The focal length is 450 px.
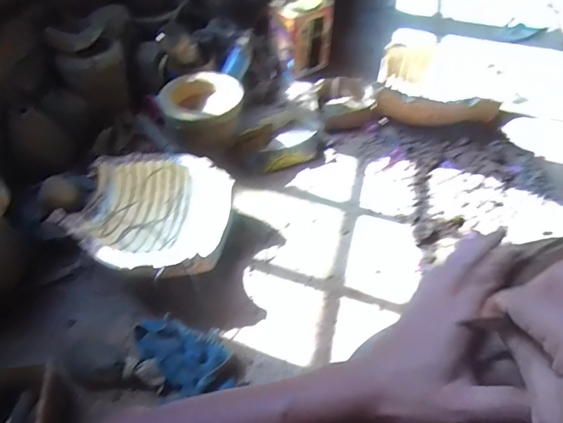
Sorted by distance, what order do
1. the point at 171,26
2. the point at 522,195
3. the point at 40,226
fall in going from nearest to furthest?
1. the point at 40,226
2. the point at 522,195
3. the point at 171,26

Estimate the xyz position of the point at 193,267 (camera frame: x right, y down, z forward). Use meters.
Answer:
(-0.178, 0.113, 0.902)

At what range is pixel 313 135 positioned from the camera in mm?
1294

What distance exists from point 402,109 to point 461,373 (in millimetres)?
1075

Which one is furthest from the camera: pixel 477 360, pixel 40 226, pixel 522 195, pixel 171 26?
pixel 171 26

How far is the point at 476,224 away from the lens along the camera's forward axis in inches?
43.96

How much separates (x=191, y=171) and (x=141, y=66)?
46.1cm

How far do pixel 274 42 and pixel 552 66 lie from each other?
0.96 metres

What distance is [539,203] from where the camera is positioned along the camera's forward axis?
1161 mm

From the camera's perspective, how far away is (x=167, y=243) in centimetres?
107.2

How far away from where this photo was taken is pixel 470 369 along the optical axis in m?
0.31

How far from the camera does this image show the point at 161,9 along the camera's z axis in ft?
4.55

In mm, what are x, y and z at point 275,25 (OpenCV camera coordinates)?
(-19, -595, 1443)

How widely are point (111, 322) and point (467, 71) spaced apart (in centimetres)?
124.8

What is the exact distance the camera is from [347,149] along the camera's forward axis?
129.8 centimetres

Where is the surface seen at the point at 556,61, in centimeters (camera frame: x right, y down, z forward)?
(95.4, -51.9, 157.8)

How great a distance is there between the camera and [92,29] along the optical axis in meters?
1.22

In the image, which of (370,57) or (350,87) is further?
(370,57)

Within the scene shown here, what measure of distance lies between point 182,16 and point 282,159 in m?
0.53

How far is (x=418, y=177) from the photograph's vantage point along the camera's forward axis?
47.13 inches

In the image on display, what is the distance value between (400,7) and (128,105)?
49.25 inches

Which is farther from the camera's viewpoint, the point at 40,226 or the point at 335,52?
the point at 335,52

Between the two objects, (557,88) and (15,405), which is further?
(557,88)
